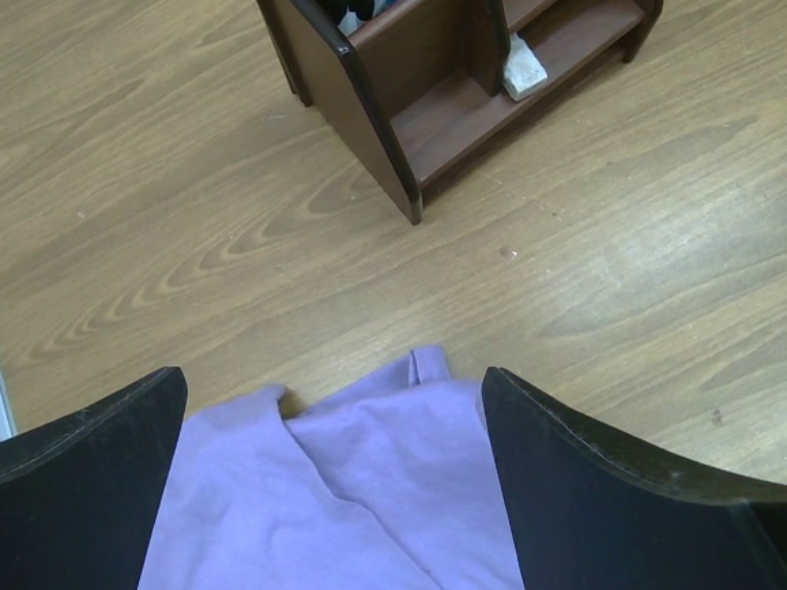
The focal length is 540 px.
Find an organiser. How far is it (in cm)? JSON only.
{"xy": [410, 91], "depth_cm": 31.0}
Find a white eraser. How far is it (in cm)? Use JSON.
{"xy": [524, 75], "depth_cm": 30.1}
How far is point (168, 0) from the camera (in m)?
0.42
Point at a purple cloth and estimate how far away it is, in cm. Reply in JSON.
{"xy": [349, 517], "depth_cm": 31.2}
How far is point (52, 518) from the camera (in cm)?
8.7
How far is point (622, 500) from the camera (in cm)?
7.3
